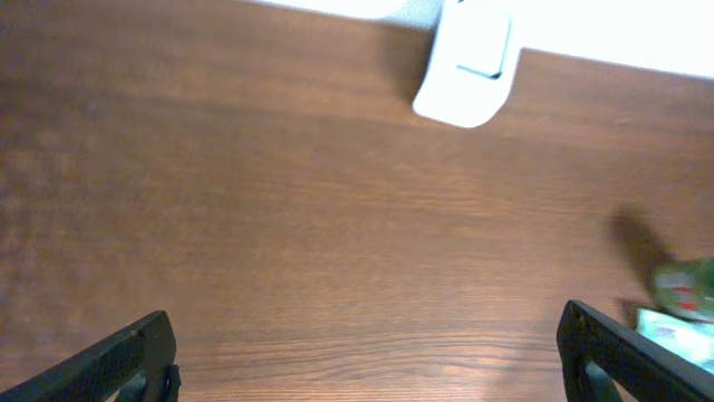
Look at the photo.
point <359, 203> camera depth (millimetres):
393
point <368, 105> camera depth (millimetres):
433
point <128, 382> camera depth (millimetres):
78
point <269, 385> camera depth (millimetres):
324
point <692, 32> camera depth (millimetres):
488
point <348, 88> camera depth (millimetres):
434
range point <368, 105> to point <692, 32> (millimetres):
459
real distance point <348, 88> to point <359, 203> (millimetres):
144
